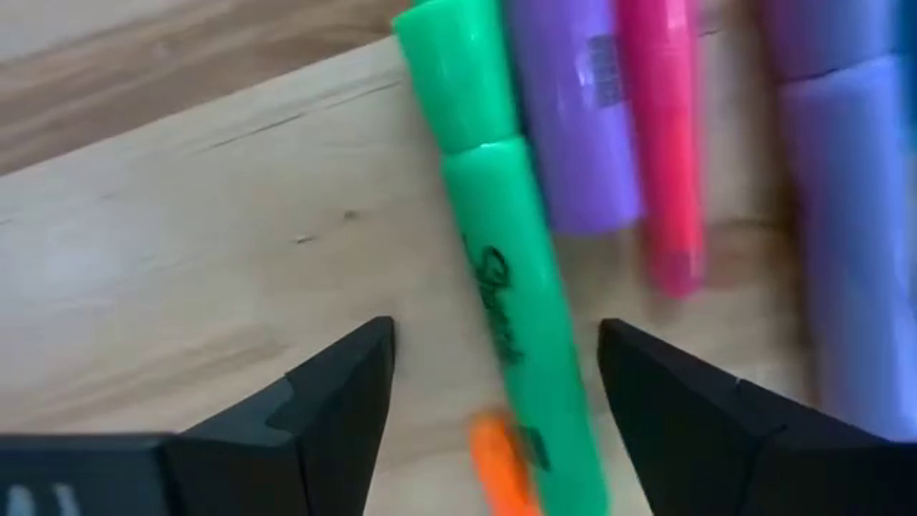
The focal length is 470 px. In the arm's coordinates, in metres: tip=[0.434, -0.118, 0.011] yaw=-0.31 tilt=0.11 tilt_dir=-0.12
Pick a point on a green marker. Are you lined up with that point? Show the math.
Green marker: at (493, 245)
Going straight down, the gripper lands at: (505, 343)
Gap right in the picture ≈ -0.006 m
Gap up in the picture ≈ 0.029 m
Picture right, in the arm's axes = (cos(yaw), sin(yaw)) = (cos(-0.31), sin(-0.31)) = (0.952, -0.305)
Picture up, in the arm's axes = (-sin(yaw), cos(yaw)) = (0.305, 0.952)
Move = gap right · picture right + gap up · picture up = -0.006 · (0.952, -0.305) + 0.029 · (0.305, 0.952) = (0.003, 0.029) m
Target = tip + move = (0.434, -0.118) + (0.003, 0.029) = (0.437, -0.089) m
Length of the move = √(0.003² + 0.029²) = 0.029 m
Lined up (within 0.02 m)? 0.029 ≥ 0.02, so no
